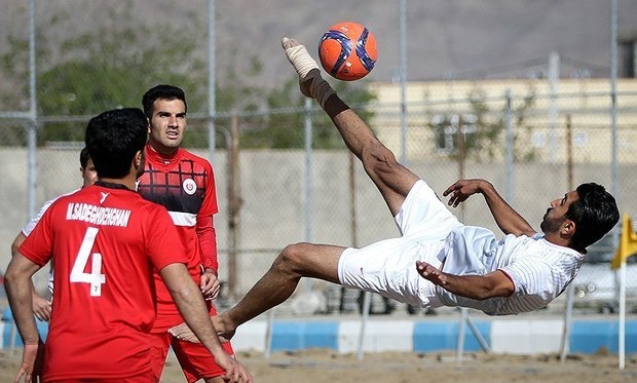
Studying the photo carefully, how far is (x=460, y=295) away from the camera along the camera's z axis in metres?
11.2

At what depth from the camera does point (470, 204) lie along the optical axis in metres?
34.6

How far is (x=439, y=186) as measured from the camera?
112 feet

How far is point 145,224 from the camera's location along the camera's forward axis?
932 centimetres

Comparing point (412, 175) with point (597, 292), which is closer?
point (412, 175)

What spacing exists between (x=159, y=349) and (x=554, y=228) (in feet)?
9.41

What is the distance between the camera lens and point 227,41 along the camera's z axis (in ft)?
125

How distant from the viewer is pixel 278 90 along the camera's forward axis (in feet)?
169

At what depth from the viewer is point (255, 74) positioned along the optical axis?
4193 cm

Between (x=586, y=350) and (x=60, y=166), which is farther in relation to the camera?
(x=60, y=166)

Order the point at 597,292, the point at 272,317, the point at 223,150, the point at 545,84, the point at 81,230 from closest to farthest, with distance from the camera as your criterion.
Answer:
the point at 81,230, the point at 272,317, the point at 597,292, the point at 223,150, the point at 545,84

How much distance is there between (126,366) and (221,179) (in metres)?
24.6

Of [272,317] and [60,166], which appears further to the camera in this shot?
[60,166]

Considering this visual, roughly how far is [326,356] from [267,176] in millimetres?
11974

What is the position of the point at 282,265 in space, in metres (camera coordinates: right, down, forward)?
(-0.23, 0.47, 12.80)

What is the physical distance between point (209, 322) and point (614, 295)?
18.2m

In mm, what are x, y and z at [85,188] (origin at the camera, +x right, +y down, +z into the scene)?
(-1104, -15, 9664)

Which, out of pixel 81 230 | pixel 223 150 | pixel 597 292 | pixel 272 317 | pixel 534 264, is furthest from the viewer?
pixel 223 150

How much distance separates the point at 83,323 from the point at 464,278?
2.64m

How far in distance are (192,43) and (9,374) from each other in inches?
685

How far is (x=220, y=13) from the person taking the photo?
36137 millimetres

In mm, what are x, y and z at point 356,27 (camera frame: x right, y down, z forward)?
(266, -1166, 14441)

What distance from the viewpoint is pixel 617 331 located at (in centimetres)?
2387
